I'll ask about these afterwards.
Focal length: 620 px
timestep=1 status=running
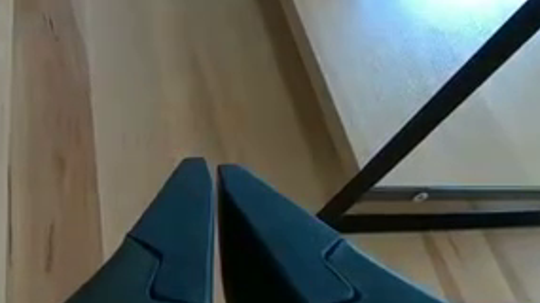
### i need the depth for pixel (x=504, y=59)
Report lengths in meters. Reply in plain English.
Roughly 0.230m.

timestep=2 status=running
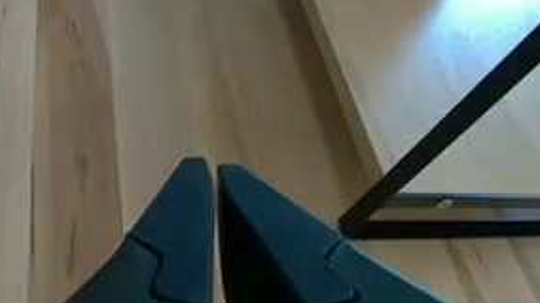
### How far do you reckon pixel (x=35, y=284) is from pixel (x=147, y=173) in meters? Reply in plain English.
0.081m

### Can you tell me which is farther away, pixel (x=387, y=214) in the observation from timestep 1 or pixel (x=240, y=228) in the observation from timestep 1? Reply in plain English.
Pixel (x=387, y=214) in the observation from timestep 1 is more distant.

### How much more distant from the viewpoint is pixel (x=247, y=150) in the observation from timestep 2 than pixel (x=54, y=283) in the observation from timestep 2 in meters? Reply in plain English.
About 0.084m.

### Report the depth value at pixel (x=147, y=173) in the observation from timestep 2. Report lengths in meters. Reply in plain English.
0.315m.

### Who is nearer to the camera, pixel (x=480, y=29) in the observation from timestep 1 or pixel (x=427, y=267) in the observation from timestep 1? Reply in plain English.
Pixel (x=427, y=267) in the observation from timestep 1 sits closer.

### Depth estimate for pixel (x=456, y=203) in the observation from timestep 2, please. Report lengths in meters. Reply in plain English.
Depth: 0.329m.

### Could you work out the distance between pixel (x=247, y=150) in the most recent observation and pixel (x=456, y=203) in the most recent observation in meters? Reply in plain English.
Roughly 0.109m.

